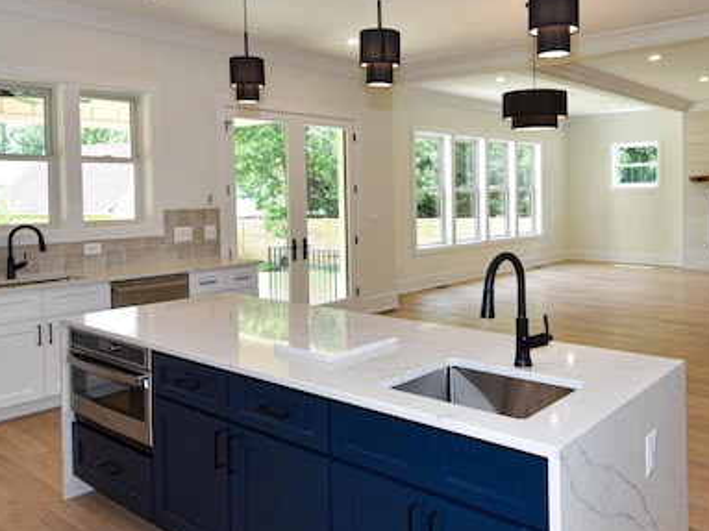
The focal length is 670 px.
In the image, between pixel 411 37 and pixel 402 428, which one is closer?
pixel 402 428

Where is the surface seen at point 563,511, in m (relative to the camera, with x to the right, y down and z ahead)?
(0.47, 0.55, 1.50)

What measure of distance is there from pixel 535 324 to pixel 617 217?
6.88m

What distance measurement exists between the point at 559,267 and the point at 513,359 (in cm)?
1034

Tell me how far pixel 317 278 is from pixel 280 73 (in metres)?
2.12

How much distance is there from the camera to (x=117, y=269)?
525cm

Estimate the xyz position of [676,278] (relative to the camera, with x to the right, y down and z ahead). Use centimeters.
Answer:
(506, 20, 1023)

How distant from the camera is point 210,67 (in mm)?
5947

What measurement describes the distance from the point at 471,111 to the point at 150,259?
628 cm

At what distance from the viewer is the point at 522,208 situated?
1191 cm

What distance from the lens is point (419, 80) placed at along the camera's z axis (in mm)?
7597

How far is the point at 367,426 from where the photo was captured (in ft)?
6.28

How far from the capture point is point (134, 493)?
9.46 ft

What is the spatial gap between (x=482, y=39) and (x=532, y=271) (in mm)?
6025

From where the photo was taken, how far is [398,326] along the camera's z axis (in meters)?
2.80

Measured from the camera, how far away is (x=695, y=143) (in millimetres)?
10904

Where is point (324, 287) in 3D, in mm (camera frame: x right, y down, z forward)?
(-306, 232, 7184)

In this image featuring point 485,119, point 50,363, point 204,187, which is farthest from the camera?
point 485,119

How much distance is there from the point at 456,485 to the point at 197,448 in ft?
3.89

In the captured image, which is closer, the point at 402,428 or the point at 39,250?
the point at 402,428

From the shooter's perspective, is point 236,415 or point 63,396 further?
point 63,396

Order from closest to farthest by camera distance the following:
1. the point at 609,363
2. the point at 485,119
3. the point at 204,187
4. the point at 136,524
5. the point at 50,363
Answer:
the point at 609,363 < the point at 136,524 < the point at 50,363 < the point at 204,187 < the point at 485,119

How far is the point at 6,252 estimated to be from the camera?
4.83m
